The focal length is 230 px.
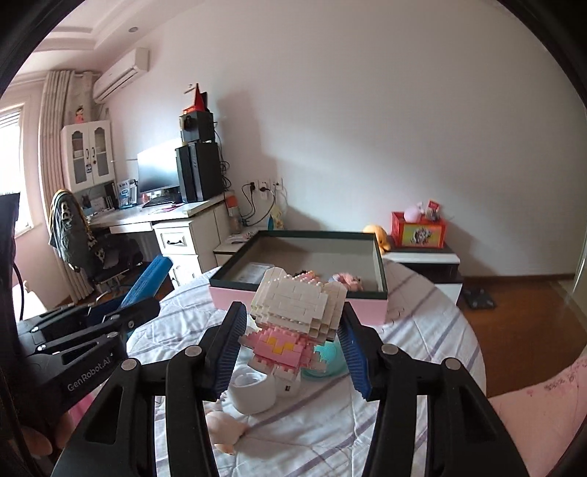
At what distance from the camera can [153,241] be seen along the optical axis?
77.86 inches

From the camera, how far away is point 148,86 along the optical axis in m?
1.304

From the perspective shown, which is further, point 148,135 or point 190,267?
point 148,135

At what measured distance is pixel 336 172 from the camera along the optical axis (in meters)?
1.330

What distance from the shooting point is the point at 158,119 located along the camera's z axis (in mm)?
1420

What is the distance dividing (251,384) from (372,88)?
1.530 meters

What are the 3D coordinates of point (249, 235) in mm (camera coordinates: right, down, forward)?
(-251, -104, 1415)

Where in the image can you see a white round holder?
(253, 391)

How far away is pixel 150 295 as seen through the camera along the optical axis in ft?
0.471

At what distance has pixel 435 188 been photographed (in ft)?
3.936

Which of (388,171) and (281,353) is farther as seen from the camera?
(388,171)

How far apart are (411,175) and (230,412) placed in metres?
1.469

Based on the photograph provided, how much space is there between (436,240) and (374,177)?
21.50 inches

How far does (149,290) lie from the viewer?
146 mm

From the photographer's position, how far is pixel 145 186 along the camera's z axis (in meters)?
1.506

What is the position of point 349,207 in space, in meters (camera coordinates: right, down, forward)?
(0.386, -0.284, 1.397)

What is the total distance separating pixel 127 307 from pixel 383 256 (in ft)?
3.856
